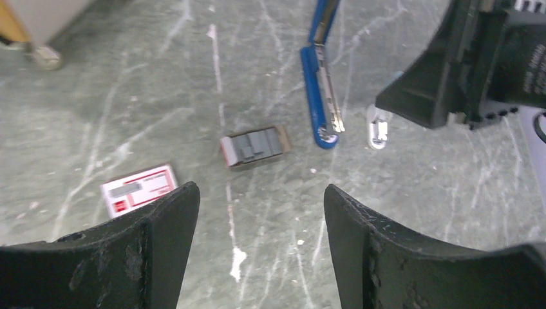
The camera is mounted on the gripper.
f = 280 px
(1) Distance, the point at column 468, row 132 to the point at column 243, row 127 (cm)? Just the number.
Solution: 41.6
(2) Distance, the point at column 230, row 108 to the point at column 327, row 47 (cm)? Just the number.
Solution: 19.0
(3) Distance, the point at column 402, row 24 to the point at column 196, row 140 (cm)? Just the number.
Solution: 42.8
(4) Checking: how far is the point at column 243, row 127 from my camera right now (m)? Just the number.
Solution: 0.358
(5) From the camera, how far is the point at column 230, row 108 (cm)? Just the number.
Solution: 35.7
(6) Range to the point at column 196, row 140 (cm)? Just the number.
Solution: 33.4
